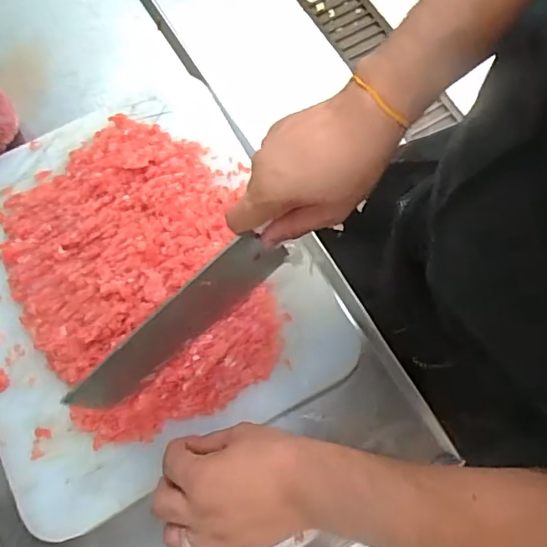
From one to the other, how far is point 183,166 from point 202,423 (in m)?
0.262

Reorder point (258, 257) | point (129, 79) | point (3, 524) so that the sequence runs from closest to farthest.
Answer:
1. point (258, 257)
2. point (3, 524)
3. point (129, 79)

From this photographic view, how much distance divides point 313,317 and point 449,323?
14.9cm

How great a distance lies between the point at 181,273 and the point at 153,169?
0.397ft

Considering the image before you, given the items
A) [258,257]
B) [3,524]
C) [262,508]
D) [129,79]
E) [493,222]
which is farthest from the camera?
[129,79]

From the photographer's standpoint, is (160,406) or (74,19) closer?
(160,406)

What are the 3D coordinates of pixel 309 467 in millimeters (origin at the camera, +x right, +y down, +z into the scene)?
(26, 140, 374)

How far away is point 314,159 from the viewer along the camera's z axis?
353 mm

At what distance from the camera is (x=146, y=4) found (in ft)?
2.168

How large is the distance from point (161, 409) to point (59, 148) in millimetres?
304

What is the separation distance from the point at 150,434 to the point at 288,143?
0.959ft

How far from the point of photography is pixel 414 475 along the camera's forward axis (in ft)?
1.136

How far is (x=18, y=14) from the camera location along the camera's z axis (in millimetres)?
649

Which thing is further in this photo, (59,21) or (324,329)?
(59,21)

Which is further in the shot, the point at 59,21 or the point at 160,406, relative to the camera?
the point at 59,21

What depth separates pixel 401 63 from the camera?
0.333 metres

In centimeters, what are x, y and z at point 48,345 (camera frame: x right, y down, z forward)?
(-21.5, 6.9, 50.4)

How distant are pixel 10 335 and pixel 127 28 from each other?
0.395 meters

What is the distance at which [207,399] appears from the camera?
1.580 feet

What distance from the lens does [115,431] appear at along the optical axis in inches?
18.76

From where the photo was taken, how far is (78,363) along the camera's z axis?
0.495m

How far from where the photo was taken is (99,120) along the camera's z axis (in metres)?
0.582

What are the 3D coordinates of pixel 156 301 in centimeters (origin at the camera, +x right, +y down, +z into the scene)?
(-10.9, 2.6, 49.2)
